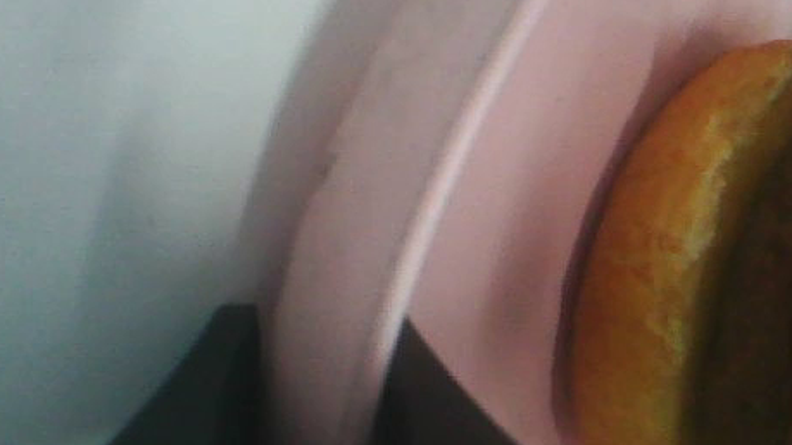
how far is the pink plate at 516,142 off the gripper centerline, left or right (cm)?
right 3.3 cm
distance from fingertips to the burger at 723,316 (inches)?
2.8 in
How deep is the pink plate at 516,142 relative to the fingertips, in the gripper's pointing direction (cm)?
2.6 cm
